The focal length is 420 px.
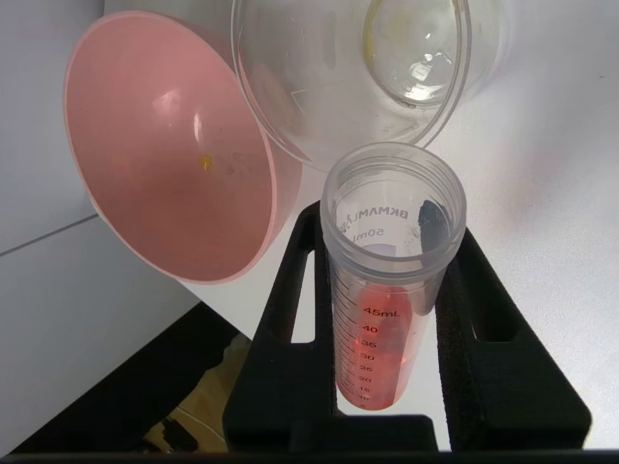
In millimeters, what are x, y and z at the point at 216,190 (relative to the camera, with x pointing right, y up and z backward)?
(-66, 30, -305)

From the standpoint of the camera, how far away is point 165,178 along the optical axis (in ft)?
0.987

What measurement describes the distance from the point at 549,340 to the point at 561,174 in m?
0.106

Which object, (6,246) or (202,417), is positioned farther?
(202,417)

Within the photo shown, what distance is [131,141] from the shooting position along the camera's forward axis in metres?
0.284

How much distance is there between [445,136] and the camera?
22.5 centimetres

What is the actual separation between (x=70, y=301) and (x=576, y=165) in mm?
509

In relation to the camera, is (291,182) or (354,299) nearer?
(354,299)

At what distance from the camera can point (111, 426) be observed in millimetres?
1040

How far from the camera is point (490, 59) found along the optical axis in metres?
0.197

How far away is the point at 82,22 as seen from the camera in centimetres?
30.1

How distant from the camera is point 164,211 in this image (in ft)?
0.970

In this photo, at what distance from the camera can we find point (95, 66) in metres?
0.241

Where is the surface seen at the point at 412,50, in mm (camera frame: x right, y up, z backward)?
(54, 95, -212)

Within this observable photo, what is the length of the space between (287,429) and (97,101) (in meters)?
0.255

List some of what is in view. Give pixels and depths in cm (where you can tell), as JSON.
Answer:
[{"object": "clear beaker", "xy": [354, 71]}, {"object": "pink bowl", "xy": [174, 162], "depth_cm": 30.2}]

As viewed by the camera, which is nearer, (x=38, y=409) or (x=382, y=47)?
(x=382, y=47)

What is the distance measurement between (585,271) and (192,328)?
1.157 metres
